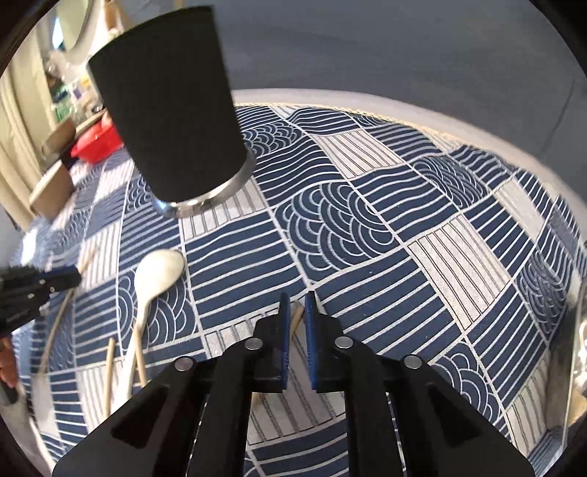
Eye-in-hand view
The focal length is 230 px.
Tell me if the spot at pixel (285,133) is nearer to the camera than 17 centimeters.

No.

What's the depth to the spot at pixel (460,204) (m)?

~0.158 meters.

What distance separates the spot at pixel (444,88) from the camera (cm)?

~21.3 centimeters.

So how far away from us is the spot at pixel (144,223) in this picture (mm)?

~183 millimeters.

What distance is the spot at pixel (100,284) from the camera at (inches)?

~5.9 inches.

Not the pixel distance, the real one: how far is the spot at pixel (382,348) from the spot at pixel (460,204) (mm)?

~144 millimeters.

